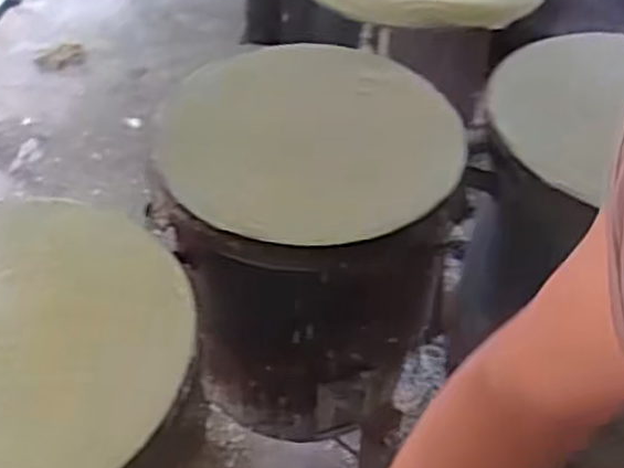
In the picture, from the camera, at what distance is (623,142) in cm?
29.5

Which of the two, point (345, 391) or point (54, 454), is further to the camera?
point (345, 391)

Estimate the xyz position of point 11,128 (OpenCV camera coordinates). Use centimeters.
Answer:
(-99.2, -34.8, 242.3)

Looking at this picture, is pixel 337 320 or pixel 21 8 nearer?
pixel 337 320

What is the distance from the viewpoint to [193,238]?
0.87m

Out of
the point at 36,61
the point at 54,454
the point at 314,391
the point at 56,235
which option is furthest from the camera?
the point at 36,61

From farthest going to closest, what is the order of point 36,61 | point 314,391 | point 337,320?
1. point 36,61
2. point 314,391
3. point 337,320

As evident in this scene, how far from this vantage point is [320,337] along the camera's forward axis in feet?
3.28

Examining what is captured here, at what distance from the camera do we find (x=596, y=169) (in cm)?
104.8

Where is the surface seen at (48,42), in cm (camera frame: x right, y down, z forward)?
(-91.8, -66.6, 254.0)

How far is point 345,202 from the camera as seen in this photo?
0.85 metres

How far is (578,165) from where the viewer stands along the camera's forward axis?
41.37 inches

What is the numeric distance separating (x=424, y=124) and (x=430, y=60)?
38.1 centimetres

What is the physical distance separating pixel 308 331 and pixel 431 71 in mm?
598

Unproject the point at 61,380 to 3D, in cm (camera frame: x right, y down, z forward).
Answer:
(-23.6, 13.8, 70.2)

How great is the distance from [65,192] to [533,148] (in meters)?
1.54

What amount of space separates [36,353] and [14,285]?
0.09 metres

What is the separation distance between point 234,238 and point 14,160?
1532 mm

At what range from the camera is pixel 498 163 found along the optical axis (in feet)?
3.44

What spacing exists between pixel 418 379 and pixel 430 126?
0.86 meters

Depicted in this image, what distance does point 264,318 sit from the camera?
976 mm

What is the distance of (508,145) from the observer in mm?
1030
